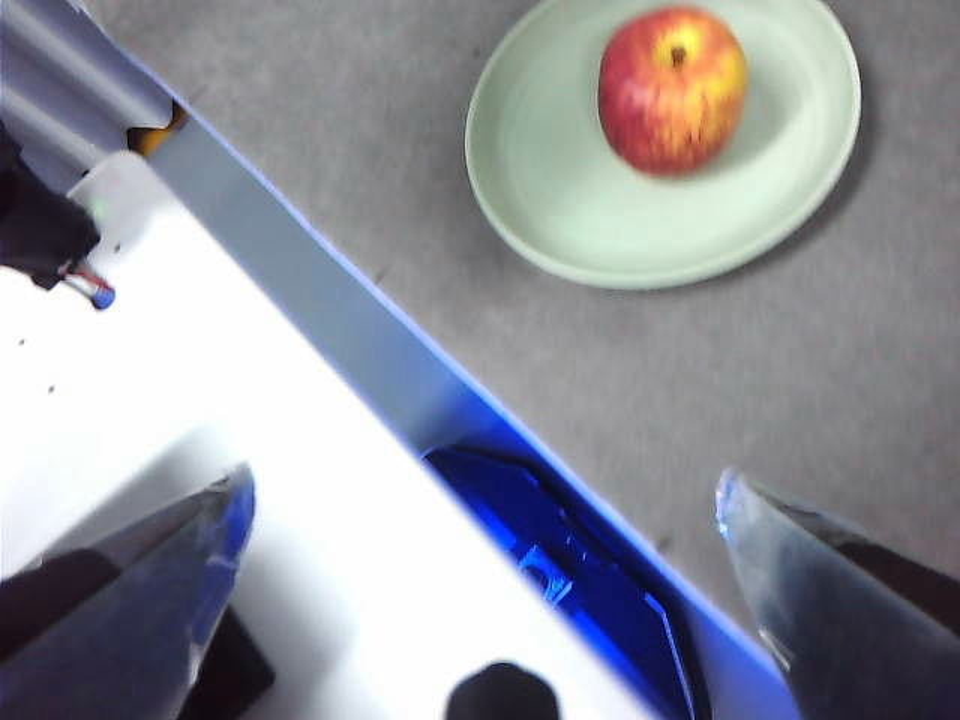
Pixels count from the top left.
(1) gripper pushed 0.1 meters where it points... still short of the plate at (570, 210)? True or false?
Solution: True
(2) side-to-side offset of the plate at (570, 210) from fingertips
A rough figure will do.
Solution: Right: 0.04 meters
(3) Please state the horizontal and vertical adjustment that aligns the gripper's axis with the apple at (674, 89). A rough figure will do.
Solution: Right: 0.08 meters, then up: 0.07 meters
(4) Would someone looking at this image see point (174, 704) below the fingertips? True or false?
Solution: True
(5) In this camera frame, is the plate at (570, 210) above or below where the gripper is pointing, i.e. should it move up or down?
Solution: Up
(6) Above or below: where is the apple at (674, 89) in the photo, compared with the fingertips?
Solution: Above
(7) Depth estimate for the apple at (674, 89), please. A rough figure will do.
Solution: Around 0.30 meters
